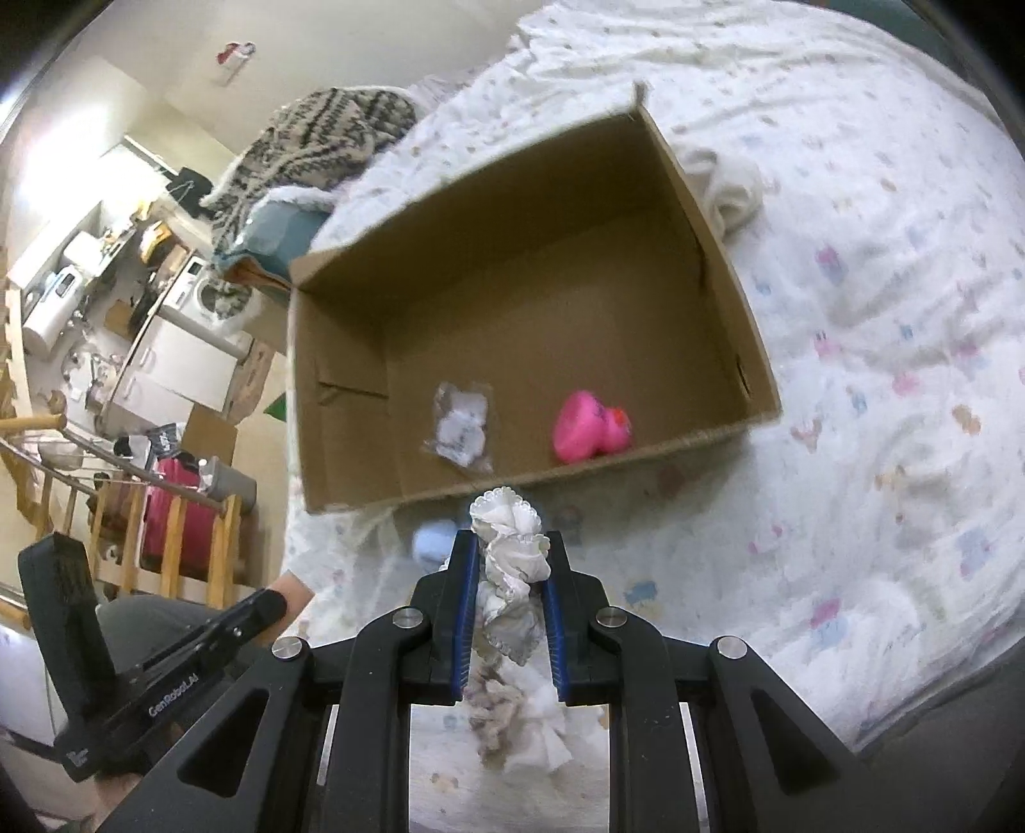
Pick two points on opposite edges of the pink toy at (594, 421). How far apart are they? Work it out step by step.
Real size ≈ 4.8 cm
Edge pixels: (553, 432), (625, 414)
Size in the image = sqrt((625 - 553)^2 + (432 - 414)^2) = 74 px
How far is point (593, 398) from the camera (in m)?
0.231
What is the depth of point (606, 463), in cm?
16.3
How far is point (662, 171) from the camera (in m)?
0.186
